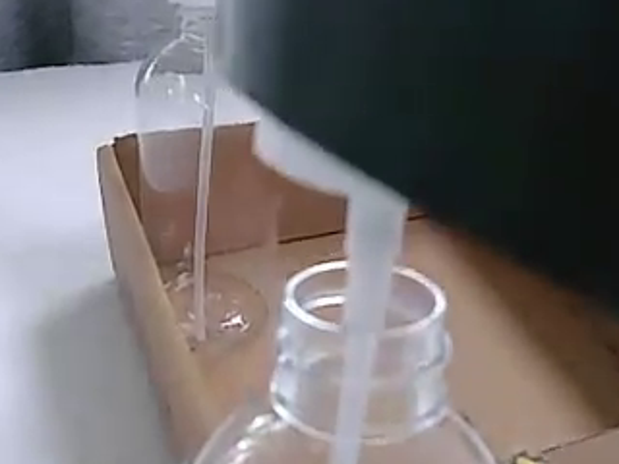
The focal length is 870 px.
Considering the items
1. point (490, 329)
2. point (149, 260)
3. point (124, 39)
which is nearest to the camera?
point (149, 260)

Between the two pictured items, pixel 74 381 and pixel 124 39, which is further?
pixel 124 39

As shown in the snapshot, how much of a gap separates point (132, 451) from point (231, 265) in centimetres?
7.3

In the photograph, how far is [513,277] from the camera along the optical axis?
33.5 cm

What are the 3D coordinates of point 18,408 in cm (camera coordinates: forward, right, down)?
(27.1, -9.2, 5.6)

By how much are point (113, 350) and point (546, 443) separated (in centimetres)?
14.5

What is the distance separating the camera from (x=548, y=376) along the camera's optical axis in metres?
0.293

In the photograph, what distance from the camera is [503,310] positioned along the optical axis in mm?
319

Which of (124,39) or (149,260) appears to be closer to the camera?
(149,260)

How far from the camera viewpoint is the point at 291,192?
33.1 cm

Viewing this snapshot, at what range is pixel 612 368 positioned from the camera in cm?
29.6

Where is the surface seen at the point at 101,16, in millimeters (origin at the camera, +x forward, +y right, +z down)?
(480, -112, -115)

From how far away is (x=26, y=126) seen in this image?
41.8 cm

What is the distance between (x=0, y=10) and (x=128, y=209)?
0.857 ft

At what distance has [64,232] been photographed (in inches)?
13.74

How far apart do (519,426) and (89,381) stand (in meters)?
0.139

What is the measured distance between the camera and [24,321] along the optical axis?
0.305 m

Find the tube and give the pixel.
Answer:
(351, 399)
